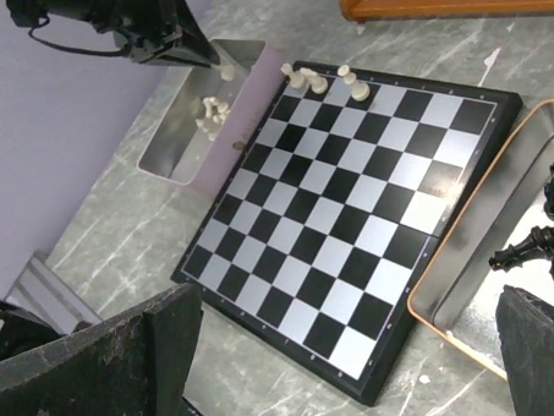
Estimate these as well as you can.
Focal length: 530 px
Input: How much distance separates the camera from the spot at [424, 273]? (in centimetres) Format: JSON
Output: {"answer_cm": 38.4}
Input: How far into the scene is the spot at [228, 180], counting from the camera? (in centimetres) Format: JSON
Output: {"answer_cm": 60.7}
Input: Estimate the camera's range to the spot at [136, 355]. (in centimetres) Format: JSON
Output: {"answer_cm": 11.3}
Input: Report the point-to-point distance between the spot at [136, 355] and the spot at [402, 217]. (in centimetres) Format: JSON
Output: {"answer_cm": 35.4}
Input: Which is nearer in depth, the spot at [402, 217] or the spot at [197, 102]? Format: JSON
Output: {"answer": "spot at [402, 217]"}
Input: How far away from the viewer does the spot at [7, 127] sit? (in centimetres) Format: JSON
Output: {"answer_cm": 75.9}
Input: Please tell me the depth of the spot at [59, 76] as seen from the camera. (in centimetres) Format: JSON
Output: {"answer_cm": 77.4}
